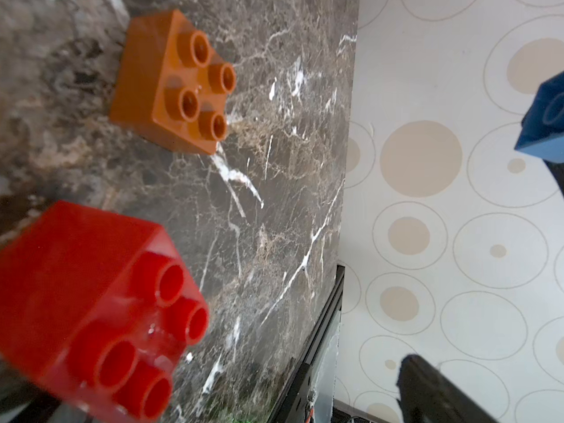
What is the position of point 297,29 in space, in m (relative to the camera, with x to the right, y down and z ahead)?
(0.010, -0.121, 0.211)

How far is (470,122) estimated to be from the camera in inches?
17.07

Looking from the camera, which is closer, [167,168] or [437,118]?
[167,168]

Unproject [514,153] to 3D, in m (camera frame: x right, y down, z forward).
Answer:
(0.301, -0.072, 0.426)

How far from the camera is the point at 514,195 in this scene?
438 mm

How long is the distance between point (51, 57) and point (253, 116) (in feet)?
0.363

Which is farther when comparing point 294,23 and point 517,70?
point 517,70

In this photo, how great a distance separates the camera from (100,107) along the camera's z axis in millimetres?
83

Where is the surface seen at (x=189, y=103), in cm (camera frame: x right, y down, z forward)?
(-2.8, -3.1, 8.7)

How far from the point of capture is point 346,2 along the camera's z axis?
32.5cm

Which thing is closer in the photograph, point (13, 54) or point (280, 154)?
point (13, 54)

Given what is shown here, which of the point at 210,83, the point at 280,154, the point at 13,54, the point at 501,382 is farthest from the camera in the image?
the point at 501,382

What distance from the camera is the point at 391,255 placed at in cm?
51.7

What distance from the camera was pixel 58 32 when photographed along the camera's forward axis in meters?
0.069

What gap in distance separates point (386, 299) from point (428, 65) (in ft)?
1.140

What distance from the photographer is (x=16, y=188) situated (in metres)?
0.065

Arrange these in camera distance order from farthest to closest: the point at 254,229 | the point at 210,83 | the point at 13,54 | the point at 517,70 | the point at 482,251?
the point at 482,251 > the point at 517,70 > the point at 254,229 > the point at 210,83 > the point at 13,54

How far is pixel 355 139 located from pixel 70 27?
18.02 inches

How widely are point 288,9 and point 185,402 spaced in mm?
224

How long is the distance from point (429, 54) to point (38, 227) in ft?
1.610

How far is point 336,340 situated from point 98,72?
0.521m

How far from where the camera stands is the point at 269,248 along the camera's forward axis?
21.9 cm

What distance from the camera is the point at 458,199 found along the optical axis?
46.3 centimetres
